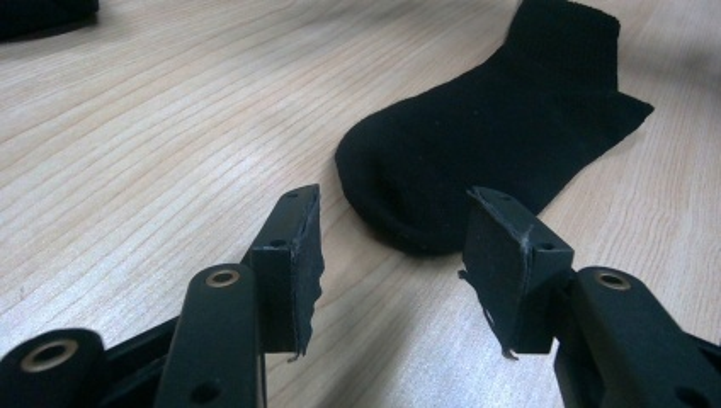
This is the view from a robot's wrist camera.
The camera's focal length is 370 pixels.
(1) i need the depth for the spot at (121, 97)
Measure in mm. Number only.
Solution: 152
(2) ok so the spot at (471, 359) and the spot at (560, 274), which one is further away from the camera in this shot
Solution: spot at (471, 359)
(3) How far away from the viewer does the spot at (221, 288) sit in mm? Number only.
Solution: 64
(4) Is the spot at (293, 111) further back in the scene than the spot at (425, 60)? True or false?
Solution: False
(5) Is the spot at (563, 67) less than 100 millimetres away from where the picture was taken? True or false?
Solution: False
(6) Let me check the distance from the spot at (471, 359) to the spot at (563, 67). Measure in mm. Number only.
Solution: 192
